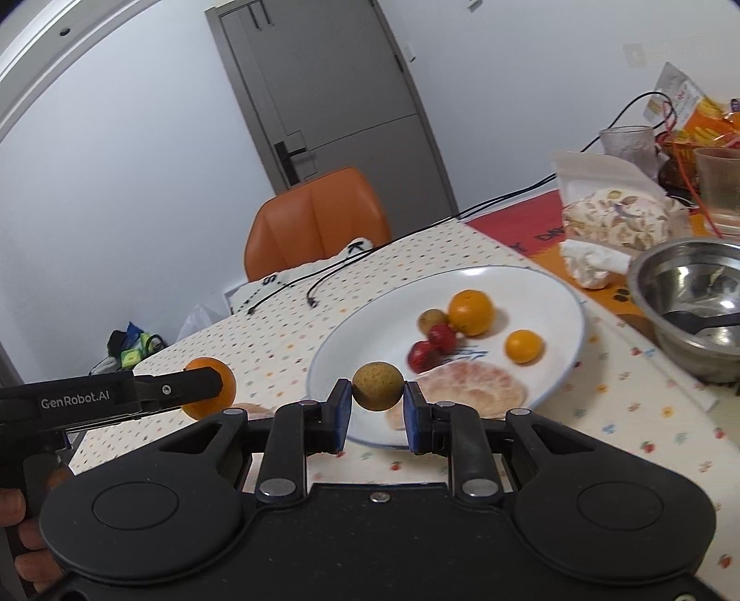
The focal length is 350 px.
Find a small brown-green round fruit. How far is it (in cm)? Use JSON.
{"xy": [376, 383], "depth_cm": 13.4}
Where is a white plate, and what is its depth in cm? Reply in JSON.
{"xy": [530, 299], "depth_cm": 26.4}
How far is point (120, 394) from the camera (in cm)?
11.4
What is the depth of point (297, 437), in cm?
7.6
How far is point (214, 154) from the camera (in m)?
1.51
